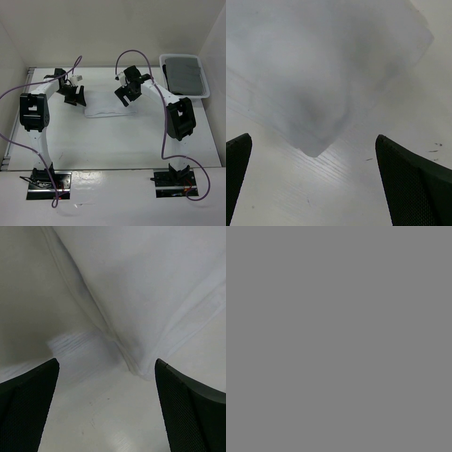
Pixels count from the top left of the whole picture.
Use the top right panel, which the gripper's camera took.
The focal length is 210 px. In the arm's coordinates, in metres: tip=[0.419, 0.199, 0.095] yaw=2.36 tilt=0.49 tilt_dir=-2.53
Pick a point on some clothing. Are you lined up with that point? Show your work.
Clothing: at (313, 148)
Spot straight below the gripper: (308, 101)
Offset right in the image ≈ 0.005 m
Offset up in the image ≈ -0.059 m
Image right, in the arm's axes = (cos(yaw), sin(yaw)) = (cos(2.36), sin(2.36)) = (-0.710, 0.704)
Image up, in the arm's axes = (-sin(yaw), cos(yaw)) = (-0.704, -0.710)
Move = offset right × image right + offset up × image up = 0.005 × (-0.710, 0.704) + (-0.059) × (-0.704, -0.710) = (0.038, 0.045) m
New position = tip + move = (0.419, 0.199) + (0.038, 0.045) = (0.457, 0.244) m
Length of the move = √(0.038² + 0.045²) = 0.059 m
Lined up (within 0.02 m)? 0.059 ≥ 0.02, so no
